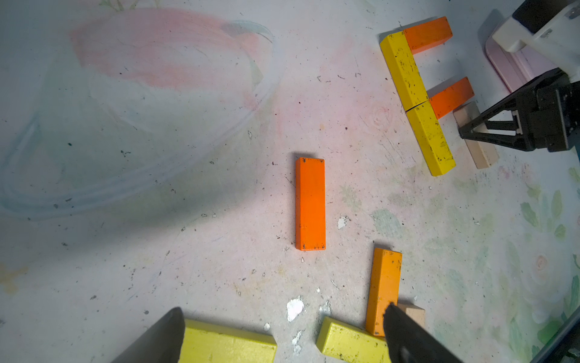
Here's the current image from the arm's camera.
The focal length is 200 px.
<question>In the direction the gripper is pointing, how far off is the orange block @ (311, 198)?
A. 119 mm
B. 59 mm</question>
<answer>A</answer>
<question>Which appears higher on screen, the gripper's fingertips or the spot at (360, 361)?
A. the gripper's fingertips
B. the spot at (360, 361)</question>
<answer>A</answer>
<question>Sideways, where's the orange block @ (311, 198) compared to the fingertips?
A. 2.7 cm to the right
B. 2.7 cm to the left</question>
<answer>A</answer>
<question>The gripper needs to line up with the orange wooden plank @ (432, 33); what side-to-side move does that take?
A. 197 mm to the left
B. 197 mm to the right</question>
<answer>B</answer>
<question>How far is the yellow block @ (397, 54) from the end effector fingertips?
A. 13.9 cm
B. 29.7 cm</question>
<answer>B</answer>
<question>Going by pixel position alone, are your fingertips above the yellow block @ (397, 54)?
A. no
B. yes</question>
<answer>A</answer>
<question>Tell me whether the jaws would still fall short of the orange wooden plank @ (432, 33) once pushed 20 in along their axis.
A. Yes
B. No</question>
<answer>B</answer>
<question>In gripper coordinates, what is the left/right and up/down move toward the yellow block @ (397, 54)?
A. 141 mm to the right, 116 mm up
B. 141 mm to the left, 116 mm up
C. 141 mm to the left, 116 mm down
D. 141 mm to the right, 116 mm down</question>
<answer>A</answer>
